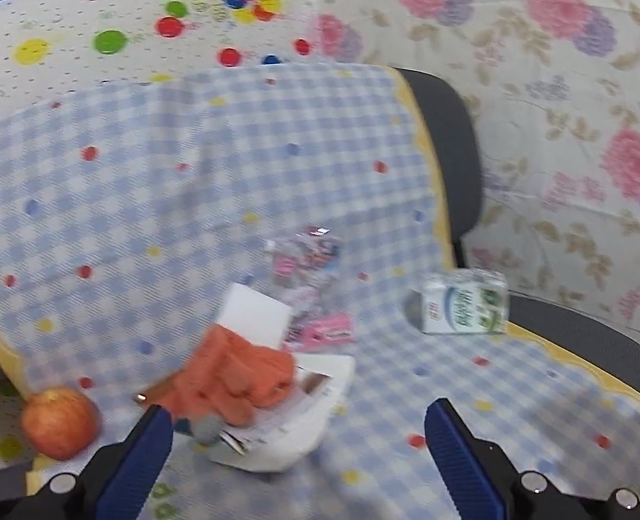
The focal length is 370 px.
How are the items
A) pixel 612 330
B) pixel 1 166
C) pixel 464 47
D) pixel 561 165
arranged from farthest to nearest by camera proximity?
1. pixel 464 47
2. pixel 561 165
3. pixel 612 330
4. pixel 1 166

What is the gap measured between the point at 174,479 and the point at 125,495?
21.8cm

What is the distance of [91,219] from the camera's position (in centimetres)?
29.6

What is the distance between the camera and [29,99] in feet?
1.14

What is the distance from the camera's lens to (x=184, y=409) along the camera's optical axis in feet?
0.89

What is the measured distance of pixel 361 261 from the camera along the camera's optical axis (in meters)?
0.46

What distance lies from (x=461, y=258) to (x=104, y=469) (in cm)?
56.0

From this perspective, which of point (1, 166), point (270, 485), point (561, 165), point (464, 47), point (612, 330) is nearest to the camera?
point (270, 485)

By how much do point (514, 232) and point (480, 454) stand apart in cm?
61.8

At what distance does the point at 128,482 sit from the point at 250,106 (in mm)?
392

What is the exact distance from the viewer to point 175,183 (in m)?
0.34

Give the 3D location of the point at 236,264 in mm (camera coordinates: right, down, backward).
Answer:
(-88, 4, -382)

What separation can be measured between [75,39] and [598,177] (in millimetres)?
815

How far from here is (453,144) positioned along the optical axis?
0.51 metres

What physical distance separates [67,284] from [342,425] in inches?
11.15

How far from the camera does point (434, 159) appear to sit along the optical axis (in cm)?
49.0

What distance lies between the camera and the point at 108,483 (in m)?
0.06

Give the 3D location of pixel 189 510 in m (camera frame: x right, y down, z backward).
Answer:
(-0.093, 0.176, -0.205)

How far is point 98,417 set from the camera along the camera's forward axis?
30.5 cm

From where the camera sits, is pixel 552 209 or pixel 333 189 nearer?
pixel 333 189

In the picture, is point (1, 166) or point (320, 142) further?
point (320, 142)

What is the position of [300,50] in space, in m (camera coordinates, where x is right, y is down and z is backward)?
(-0.033, -0.452, -0.694)

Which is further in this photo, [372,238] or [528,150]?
[528,150]
